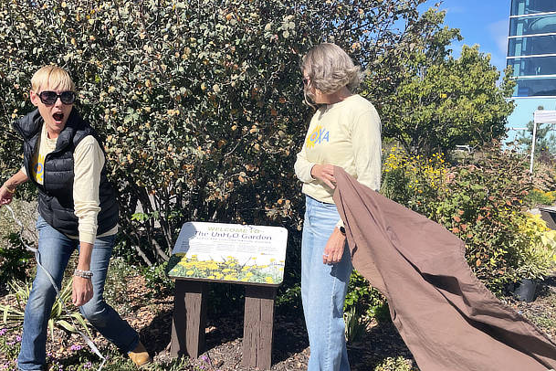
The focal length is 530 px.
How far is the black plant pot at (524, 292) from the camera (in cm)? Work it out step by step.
Edges: (514, 290), (536, 290)
Real size ≈ 23.1 cm
Apparent size = 536 - 514 = 22 px
Depth = focal length × real size / apparent size = 530 × 23.1 / 22 = 556.5 cm
